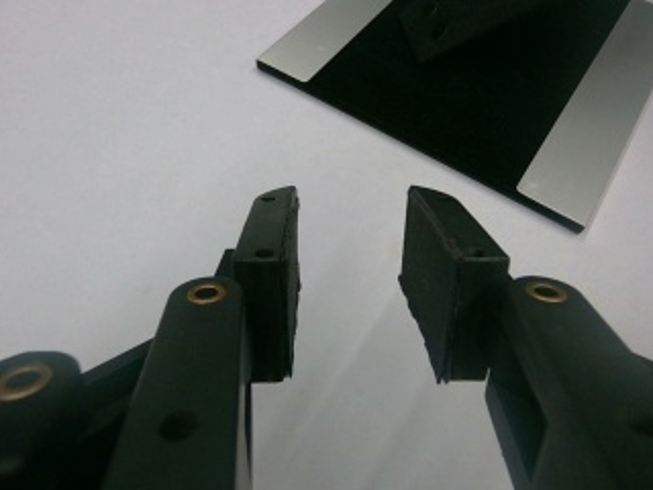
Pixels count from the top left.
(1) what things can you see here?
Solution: a black gripper, a flat black and silver panel, a white surface
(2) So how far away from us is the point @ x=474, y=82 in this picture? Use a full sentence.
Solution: The point @ x=474, y=82 appears at a camera distance of 8.2 in.
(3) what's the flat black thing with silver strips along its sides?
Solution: a flat panel or base plate
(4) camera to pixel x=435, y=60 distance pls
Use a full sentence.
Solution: The distance between the lens and pixel x=435, y=60 is 8.4 in.
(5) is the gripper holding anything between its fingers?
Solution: no, there's nothing between the fingers.
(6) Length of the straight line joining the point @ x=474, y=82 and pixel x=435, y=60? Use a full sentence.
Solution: The vector from the point @ x=474, y=82 to pixel x=435, y=60 has a length of 0.9 in.
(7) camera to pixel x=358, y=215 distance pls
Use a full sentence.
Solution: The distance between the lens and pixel x=358, y=215 is 6.8 in.
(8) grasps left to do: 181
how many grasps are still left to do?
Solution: there are 181 grasps left to do.
